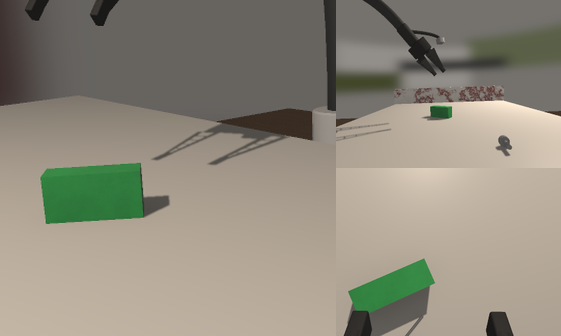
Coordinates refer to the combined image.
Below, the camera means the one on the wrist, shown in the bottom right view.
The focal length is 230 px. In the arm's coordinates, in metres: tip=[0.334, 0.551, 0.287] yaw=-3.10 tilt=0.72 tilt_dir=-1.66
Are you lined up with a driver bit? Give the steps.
Driver bit: at (411, 329)
Where the gripper would land if it went straight down: (412, 298)
Offset right in the picture ~ -0.001 m
Offset up in the picture ~ -0.042 m
Picture right, in the arm's axes = (cos(yaw), sin(yaw)) = (cos(-3.10), sin(-3.10)) = (-0.999, -0.042)
Picture up, in the arm's axes = (-sin(yaw), cos(yaw)) = (0.042, -0.999)
Move = offset right * picture right + offset up * picture up = -0.001 * (-0.999, -0.042) + (-0.042) * (0.042, -0.999) = (-0.001, 0.042) m
Target = tip + move = (0.334, 0.551) + (-0.001, 0.042) = (0.333, 0.593) m
Length of the move = sqrt((-0.001)**2 + 0.042**2) = 0.042 m
Lined up (within 0.02 m)? 0.042 >= 0.02, so no
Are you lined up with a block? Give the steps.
Block: at (391, 286)
Where the gripper would land if it went straight down: (412, 298)
Offset right in the picture ~ -0.027 m
Offset up in the picture ~ 0.016 m
Picture right, in the arm's axes = (cos(yaw), sin(yaw)) = (cos(-3.10), sin(-3.10)) = (-0.999, -0.042)
Picture up, in the arm's axes = (-sin(yaw), cos(yaw)) = (0.042, -0.999)
Move = offset right * picture right + offset up * picture up = -0.027 * (-0.999, -0.042) + 0.016 * (0.042, -0.999) = (0.028, -0.015) m
Target = tip + move = (0.334, 0.551) + (0.028, -0.015) = (0.362, 0.536) m
Length of the move = sqrt(0.028**2 + (-0.015)**2) = 0.032 m
Lined up (within 0.02 m)? 0.032 >= 0.02, so no
